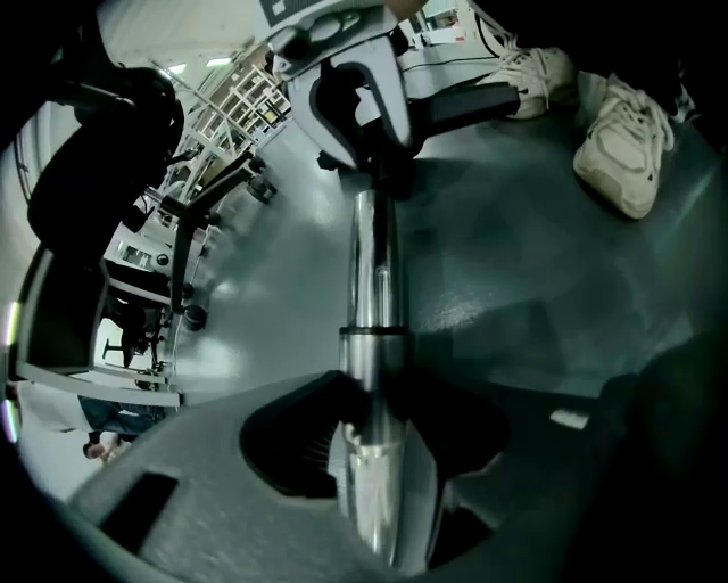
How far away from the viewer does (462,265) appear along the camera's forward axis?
0.136m

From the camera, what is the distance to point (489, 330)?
11.4cm

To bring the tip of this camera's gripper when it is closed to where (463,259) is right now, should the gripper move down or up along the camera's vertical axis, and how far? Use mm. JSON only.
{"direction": "up", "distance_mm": 79}

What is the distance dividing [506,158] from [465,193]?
82 millimetres

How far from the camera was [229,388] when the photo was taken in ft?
0.719

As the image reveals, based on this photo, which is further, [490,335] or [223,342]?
[223,342]

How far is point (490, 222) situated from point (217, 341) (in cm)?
47.4

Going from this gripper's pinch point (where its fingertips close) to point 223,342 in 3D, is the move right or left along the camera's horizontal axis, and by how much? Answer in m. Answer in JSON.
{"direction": "left", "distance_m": 0.282}

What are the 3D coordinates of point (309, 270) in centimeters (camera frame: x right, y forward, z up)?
(-7.0, 19.7, 2.1)

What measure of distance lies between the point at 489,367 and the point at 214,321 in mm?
483

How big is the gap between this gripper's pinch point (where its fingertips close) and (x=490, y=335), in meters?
0.087

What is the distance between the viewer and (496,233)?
129mm

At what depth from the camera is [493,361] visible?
0.107m

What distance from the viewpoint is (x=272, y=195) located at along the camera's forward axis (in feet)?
1.125

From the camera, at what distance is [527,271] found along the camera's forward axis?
0.111 m

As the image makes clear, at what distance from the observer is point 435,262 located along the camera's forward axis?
0.483 feet

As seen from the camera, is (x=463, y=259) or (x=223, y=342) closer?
(x=463, y=259)

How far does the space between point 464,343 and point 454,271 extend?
6.0cm

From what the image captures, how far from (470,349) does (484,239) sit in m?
0.094

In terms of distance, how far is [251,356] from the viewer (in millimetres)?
207

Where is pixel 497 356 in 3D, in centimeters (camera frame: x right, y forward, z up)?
(9.7, 10.6, -5.2)

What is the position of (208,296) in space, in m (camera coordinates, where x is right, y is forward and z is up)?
(-0.445, 0.376, -0.023)
